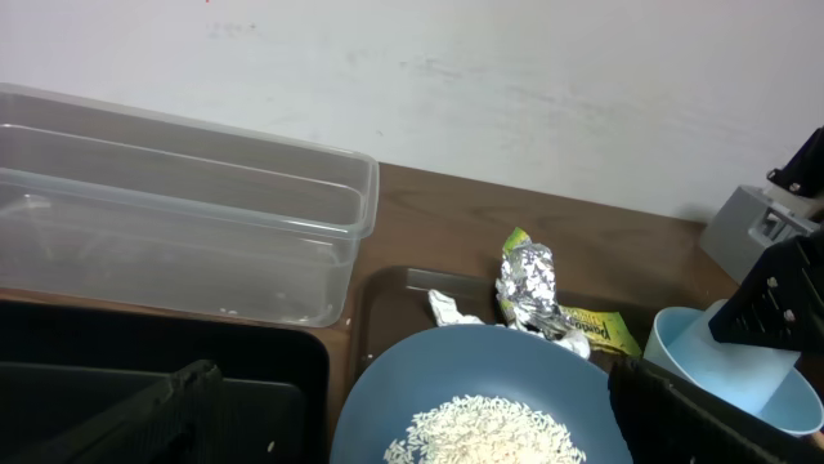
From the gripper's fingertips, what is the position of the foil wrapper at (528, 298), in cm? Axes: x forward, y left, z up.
26.5, -9.8, -2.2

